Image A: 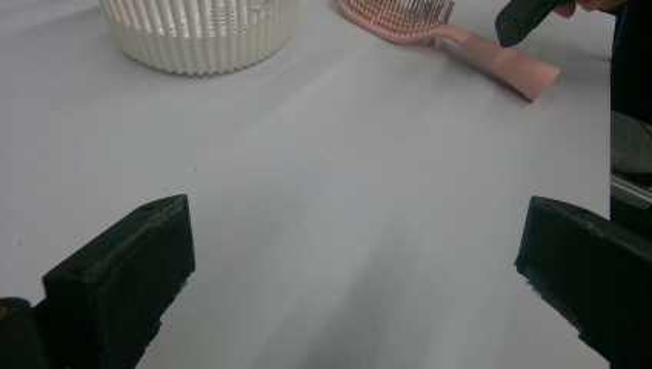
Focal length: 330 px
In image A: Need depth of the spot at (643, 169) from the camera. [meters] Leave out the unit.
1.365

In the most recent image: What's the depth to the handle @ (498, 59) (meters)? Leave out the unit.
0.283

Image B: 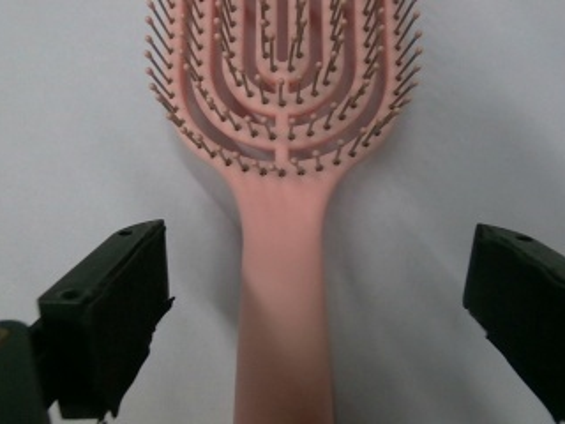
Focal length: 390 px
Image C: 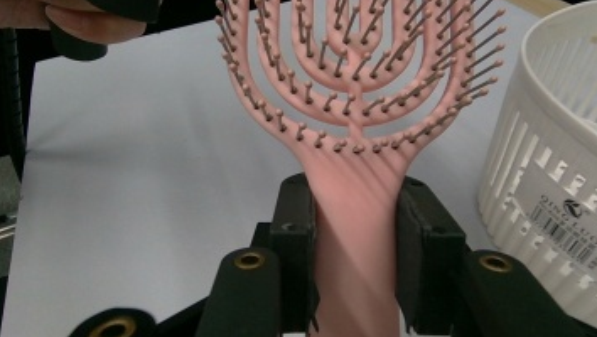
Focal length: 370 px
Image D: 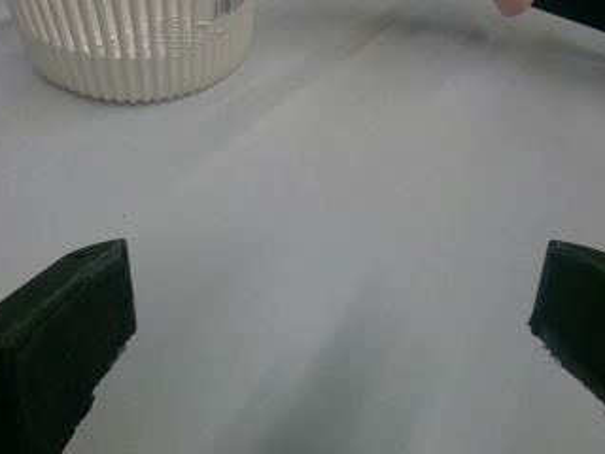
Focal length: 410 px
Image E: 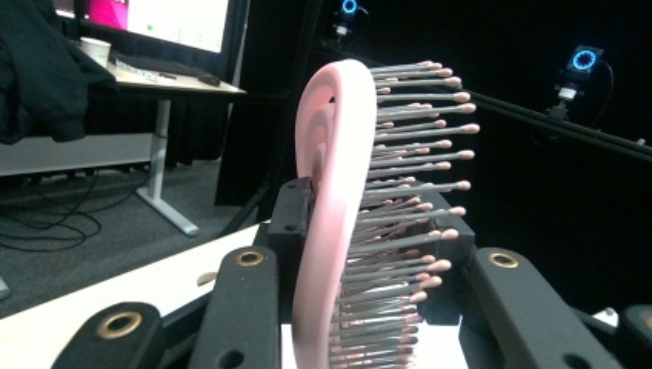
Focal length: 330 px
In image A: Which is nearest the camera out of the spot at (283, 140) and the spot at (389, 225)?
spot at (389, 225)

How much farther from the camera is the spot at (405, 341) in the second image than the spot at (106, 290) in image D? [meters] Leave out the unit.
0.041

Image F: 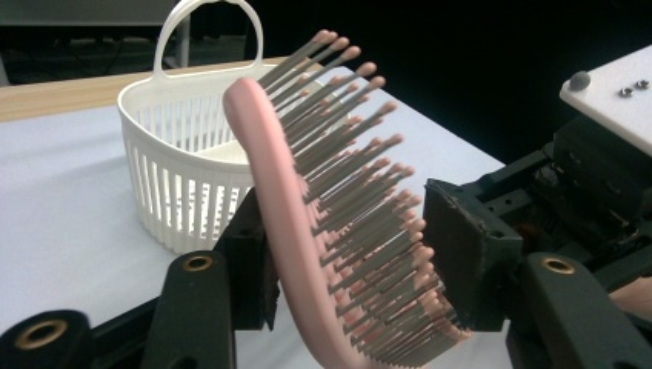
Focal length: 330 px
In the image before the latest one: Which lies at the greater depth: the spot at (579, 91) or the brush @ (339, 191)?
spot at (579, 91)

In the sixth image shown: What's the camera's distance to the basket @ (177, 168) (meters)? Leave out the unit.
0.185

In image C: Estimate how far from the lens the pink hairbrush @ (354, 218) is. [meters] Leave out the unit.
0.073

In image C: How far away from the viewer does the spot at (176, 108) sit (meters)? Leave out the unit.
0.328

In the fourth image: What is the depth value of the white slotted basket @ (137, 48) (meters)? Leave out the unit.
0.219

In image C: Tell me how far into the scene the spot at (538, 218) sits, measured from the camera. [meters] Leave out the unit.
0.155

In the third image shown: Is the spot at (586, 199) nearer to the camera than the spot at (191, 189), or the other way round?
spot at (586, 199)

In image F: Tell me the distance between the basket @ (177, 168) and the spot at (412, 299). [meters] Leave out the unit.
0.151

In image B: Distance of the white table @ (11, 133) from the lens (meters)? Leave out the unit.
0.121

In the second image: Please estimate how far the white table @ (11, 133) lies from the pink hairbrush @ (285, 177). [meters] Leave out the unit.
0.092

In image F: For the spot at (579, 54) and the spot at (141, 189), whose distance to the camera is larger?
spot at (579, 54)

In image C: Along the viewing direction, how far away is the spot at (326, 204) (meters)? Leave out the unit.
0.076

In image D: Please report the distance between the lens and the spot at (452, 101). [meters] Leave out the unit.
0.316

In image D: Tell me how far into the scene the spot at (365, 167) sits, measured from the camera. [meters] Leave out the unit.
0.247

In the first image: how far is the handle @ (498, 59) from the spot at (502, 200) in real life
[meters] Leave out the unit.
0.143

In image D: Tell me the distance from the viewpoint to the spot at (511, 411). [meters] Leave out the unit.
0.164

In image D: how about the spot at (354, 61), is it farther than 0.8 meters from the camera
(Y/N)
N

